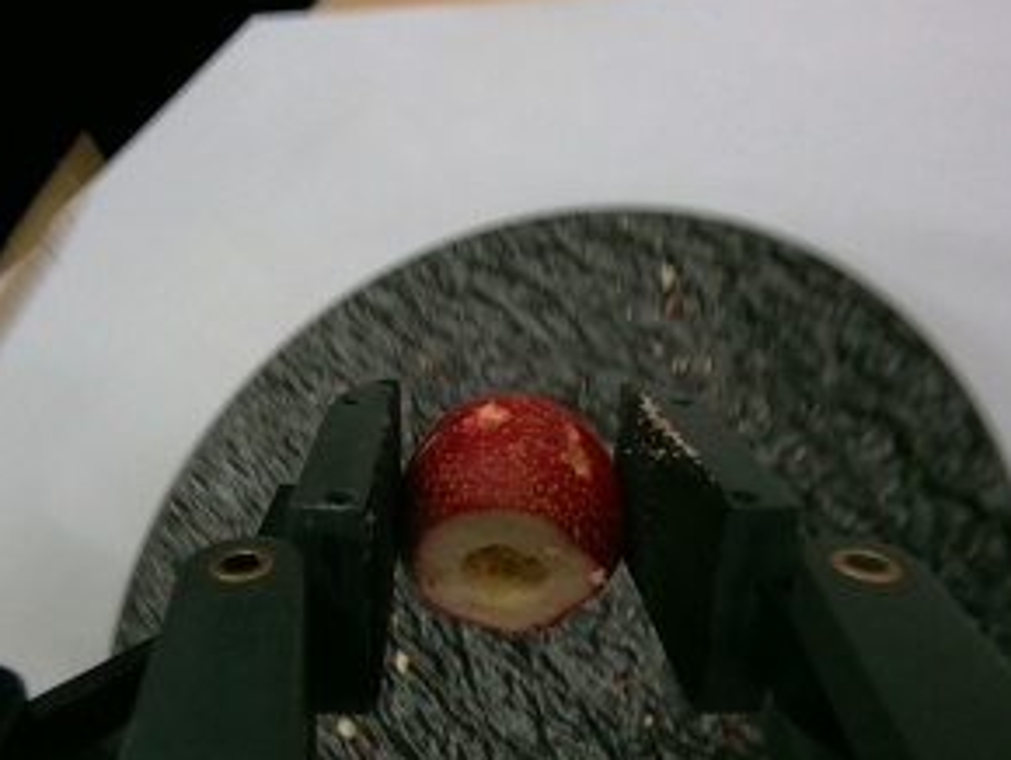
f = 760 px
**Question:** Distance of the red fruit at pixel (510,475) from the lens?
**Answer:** about 88 millimetres

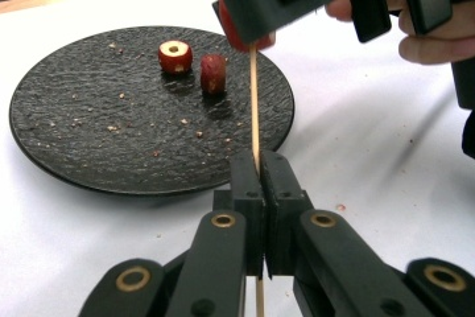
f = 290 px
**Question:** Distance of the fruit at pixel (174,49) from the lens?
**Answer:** about 255 millimetres

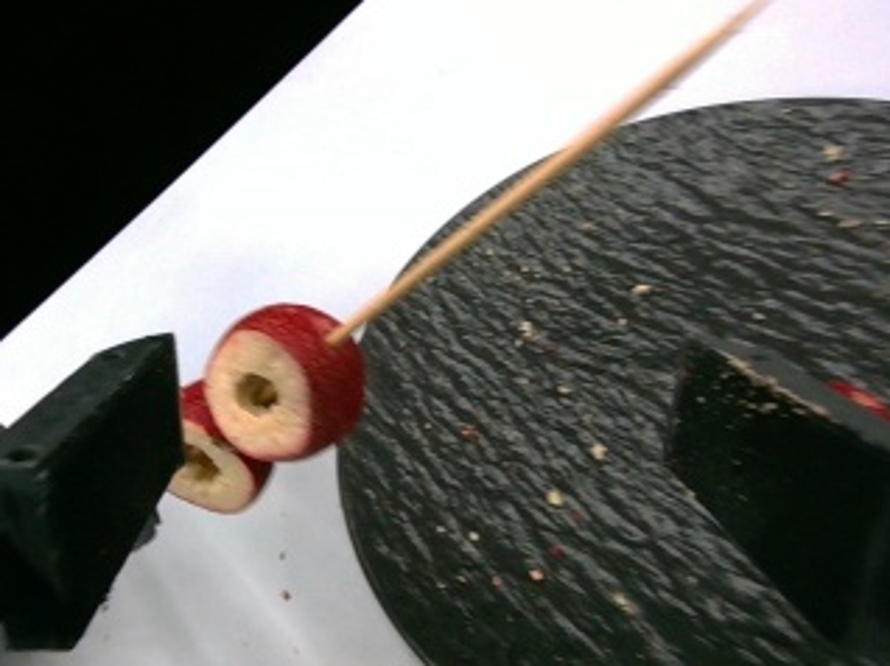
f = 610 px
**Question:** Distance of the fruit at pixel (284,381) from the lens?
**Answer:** about 113 millimetres

